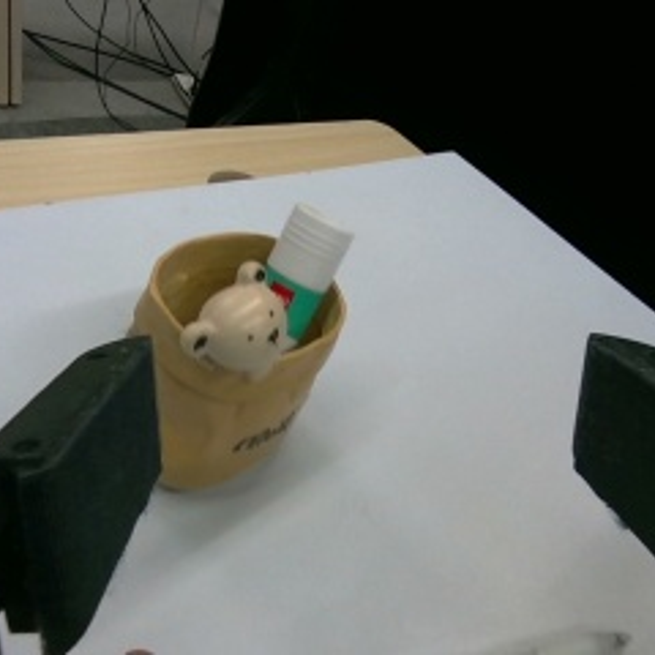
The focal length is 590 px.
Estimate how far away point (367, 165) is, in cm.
50.5
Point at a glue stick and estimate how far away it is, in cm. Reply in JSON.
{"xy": [298, 268], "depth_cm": 21.7}
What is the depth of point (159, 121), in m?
1.74
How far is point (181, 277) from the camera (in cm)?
23.1
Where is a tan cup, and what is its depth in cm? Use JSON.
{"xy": [236, 369], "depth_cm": 18.8}
